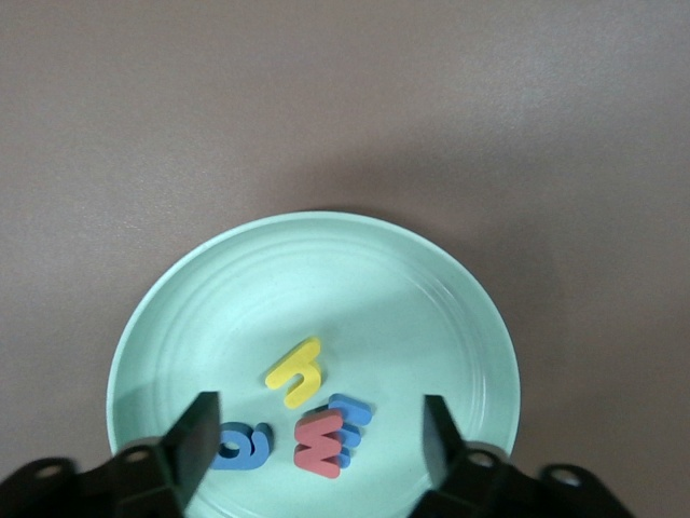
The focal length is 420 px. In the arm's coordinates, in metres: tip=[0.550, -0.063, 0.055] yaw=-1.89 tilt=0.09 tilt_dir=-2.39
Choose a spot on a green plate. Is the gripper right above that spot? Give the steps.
Green plate: at (408, 328)
Spot straight below the gripper: (320, 371)
Gap right in the picture ≈ 0.046 m
Gap up in the picture ≈ 0.020 m
Picture right, in the arm's axes = (cos(yaw), sin(yaw)) = (cos(-1.89), sin(-1.89)) = (-0.314, -0.949)
Picture up, in the arm's axes = (-sin(yaw), cos(yaw)) = (0.949, -0.314)
Move = gap right · picture right + gap up · picture up = 0.046 · (-0.314, -0.949) + 0.020 · (0.949, -0.314) = (0.005, -0.050) m
Target = tip + move = (0.550, -0.063) + (0.005, -0.050) = (0.555, -0.113) m
Distance to move = √(0.005² + (-0.050)²) = 0.050 m
Lined up (within 0.02 m)? 0.050 ≥ 0.02, so no
